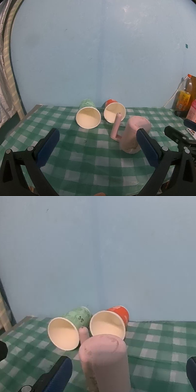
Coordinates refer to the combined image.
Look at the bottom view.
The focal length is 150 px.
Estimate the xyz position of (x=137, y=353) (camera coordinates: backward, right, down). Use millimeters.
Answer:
(-304, 83, 129)

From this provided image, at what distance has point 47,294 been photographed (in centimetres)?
54.0

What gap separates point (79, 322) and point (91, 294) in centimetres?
13.1

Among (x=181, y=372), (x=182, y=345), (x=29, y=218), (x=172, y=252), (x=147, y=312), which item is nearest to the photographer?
(x=181, y=372)

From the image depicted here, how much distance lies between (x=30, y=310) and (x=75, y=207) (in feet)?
1.432

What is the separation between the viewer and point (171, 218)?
31.7 cm

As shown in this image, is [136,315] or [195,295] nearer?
[195,295]

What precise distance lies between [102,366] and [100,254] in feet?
1.050

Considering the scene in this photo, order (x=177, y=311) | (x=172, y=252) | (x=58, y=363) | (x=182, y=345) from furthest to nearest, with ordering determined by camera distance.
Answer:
(x=177, y=311), (x=172, y=252), (x=182, y=345), (x=58, y=363)

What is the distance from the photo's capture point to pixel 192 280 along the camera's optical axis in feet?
1.132

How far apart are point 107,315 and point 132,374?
0.484ft

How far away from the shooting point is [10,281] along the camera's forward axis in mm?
606

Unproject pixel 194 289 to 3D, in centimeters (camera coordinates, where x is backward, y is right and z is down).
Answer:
(-34.9, 25.7, -2.0)

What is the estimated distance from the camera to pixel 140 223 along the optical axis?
13.95 inches

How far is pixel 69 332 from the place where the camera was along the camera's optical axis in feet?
1.327

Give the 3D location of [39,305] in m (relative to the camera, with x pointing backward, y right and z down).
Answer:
(-0.574, -0.235, 0.037)

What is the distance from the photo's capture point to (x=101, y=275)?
44.0cm

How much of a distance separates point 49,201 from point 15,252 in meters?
0.246

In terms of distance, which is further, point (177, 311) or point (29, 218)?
point (29, 218)

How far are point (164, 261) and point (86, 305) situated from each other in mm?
272

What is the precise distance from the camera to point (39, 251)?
49.7cm

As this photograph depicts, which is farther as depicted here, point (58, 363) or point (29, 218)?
point (29, 218)

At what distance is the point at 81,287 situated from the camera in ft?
1.567
